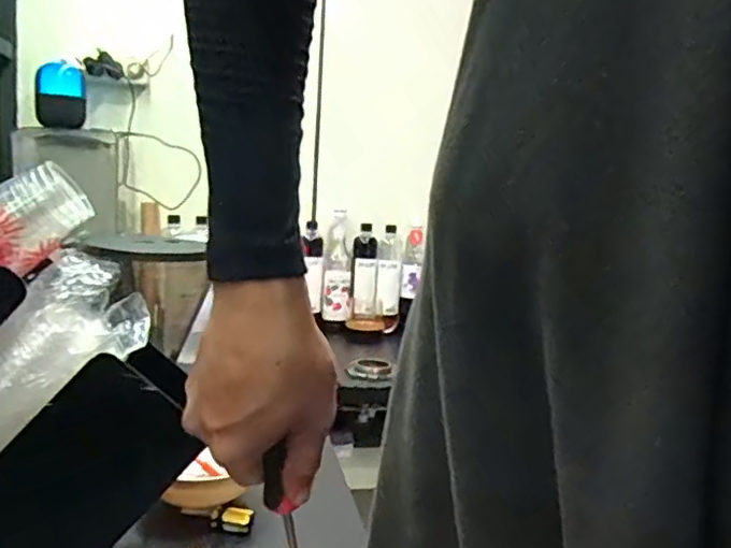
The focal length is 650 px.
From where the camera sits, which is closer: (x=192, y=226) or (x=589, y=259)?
(x=589, y=259)

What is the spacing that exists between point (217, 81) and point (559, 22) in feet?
0.628

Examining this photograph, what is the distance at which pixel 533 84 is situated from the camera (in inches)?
7.49

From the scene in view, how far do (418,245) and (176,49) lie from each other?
77.9 cm

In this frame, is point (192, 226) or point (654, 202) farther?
point (192, 226)

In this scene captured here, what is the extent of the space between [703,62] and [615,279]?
59 millimetres

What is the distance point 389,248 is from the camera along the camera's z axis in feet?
5.824

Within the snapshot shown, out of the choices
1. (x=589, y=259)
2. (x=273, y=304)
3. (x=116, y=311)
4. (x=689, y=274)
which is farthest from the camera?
(x=116, y=311)

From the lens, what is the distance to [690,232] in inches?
6.26

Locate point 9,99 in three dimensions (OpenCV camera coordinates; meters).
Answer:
(-0.853, -0.418, 1.549)

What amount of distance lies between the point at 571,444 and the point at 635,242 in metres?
0.072

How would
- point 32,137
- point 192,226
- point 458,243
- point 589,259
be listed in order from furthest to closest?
point 192,226 → point 32,137 → point 458,243 → point 589,259

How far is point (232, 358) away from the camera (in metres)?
0.326

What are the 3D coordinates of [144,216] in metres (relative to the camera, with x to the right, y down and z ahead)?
(-0.531, -0.138, 1.555)

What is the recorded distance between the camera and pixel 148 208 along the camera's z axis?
154.6 cm

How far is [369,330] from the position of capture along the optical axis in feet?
5.527

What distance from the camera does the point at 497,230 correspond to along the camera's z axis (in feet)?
0.684

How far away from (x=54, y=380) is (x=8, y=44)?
1234mm

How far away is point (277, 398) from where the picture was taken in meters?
0.331

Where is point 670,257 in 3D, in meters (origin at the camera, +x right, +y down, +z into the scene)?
(0.077, -0.004, 0.165)

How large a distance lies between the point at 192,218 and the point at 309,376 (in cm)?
132.8

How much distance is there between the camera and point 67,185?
0.561 metres
